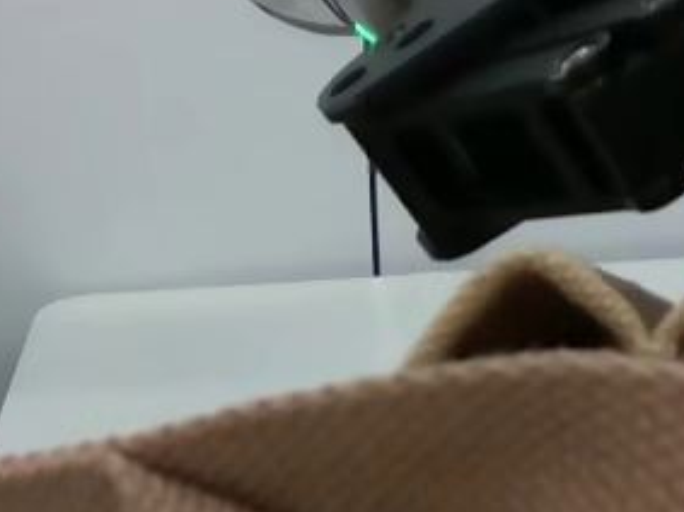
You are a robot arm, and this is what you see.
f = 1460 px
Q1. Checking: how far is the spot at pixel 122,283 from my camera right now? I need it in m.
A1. About 0.823 m.

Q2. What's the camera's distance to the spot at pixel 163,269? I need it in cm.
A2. About 82.2 cm.

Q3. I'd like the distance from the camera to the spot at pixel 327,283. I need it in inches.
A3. About 32.4 in.

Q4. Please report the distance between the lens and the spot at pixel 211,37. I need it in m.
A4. About 0.772 m.

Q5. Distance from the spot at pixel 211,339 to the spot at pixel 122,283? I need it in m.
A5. About 0.083 m.

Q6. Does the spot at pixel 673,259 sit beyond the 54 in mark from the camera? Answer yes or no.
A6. No.

